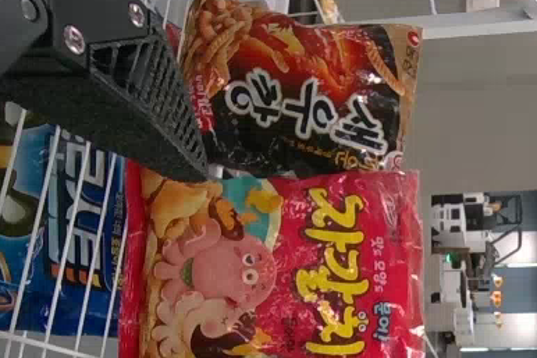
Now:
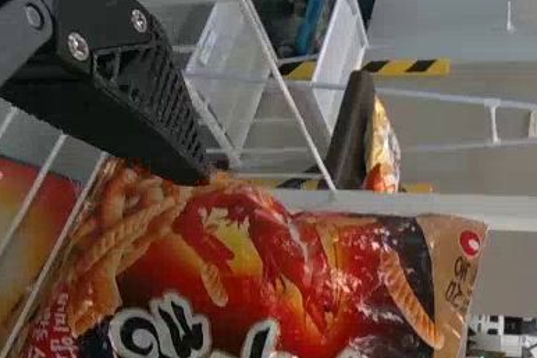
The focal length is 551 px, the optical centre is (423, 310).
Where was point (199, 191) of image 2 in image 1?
[256, 16]
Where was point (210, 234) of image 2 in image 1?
[272, 35]
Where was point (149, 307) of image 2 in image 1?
[245, 79]
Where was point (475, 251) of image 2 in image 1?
[416, 43]
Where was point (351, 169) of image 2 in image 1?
hidden
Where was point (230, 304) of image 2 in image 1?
[290, 71]
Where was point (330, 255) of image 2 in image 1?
[338, 44]
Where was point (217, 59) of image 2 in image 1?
out of view
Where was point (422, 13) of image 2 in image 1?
out of view
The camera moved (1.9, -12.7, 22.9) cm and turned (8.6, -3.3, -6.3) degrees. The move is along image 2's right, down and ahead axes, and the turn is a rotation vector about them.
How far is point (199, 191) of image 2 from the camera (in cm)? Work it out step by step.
Match in image 1: (256, 16)
Lens distortion: small
With the camera's turn undone = (256, 16) rotated by (-8.6, 3.3, 6.3) degrees = (326, 105)
Shift in x = 326 - 199 = 127 px
Pixels from centre = 326 - 423 = -97 px
Depth = (focal length * move right - pixels from centre * move ahead) / shift = (551 * 1.9 - (-97) * 22.9) / 127 = (1046.9 - (-2221.3)) / 127 = 3268.2 / 127 = 25.7 cm
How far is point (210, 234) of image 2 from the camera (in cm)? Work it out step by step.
Match in image 1: (272, 35)
Lens distortion: small
With the camera's turn undone = (272, 35) rotated by (-8.6, 3.3, 6.3) degrees = (338, 122)
Shift in x = 338 - 210 = 128 px
Pixels from centre = 338 - 423 = -85 px
Depth = (focal length * move right - pixels from centre * move ahead) / shift = (551 * 1.9 - (-85) * 22.9) / 128 = (1046.9 - (-1946.5)) / 128 = 2993.4 / 128 = 23.4 cm
